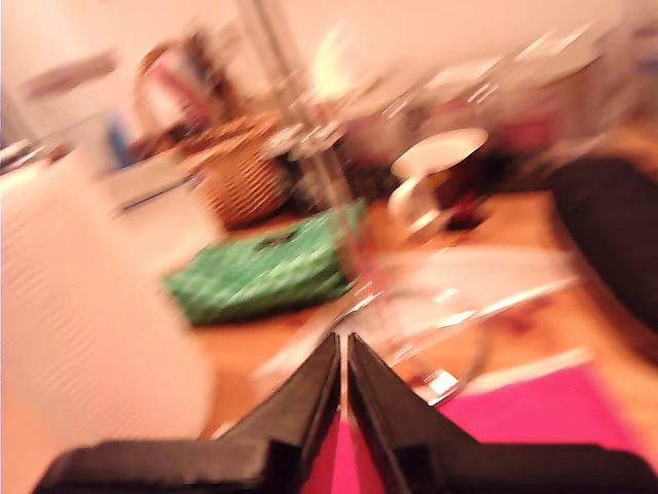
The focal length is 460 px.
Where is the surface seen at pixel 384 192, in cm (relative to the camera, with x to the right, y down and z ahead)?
(6.1, -7.2, 59.1)

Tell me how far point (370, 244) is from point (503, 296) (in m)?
0.183

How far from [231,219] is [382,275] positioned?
300mm

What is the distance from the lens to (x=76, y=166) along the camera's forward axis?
29.2cm

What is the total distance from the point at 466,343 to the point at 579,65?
27.6cm

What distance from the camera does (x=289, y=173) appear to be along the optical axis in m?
0.589

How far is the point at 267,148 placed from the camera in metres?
0.590

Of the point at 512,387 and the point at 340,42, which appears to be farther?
the point at 340,42

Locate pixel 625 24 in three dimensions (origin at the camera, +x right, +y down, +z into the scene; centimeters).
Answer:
(34.0, -26.4, 54.5)

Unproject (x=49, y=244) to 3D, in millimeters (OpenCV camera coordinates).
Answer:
(-162, -3, 264)

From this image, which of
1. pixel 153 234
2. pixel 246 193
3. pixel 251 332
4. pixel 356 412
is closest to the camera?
pixel 356 412

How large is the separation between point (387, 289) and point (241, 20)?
603 millimetres

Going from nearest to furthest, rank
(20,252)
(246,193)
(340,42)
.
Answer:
(20,252), (246,193), (340,42)

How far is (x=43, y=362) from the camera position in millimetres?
274

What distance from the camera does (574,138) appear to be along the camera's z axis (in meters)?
0.440

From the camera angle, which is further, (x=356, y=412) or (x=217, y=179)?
(x=217, y=179)

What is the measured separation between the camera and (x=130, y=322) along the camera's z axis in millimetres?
307

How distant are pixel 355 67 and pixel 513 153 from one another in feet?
1.154

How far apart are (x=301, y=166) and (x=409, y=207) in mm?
161

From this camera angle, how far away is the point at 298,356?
0.388 metres

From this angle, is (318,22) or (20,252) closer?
(20,252)

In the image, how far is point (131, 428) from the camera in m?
0.313

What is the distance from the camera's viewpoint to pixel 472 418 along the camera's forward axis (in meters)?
0.280
